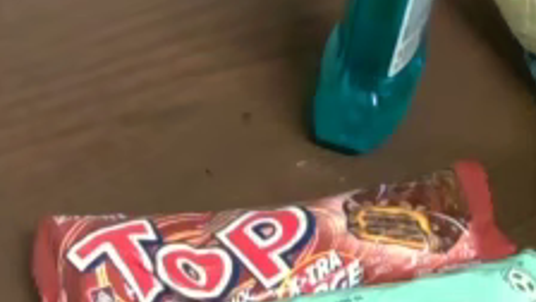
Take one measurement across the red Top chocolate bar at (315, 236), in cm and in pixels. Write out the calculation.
Physical size ≈ 16.8 cm
Edge pixels: (39, 287), (491, 204)
Apparent size = √((491 − 39)² + (287 − 204)²) = 460 px
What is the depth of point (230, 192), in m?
0.31
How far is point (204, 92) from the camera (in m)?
0.35
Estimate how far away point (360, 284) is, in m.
0.26
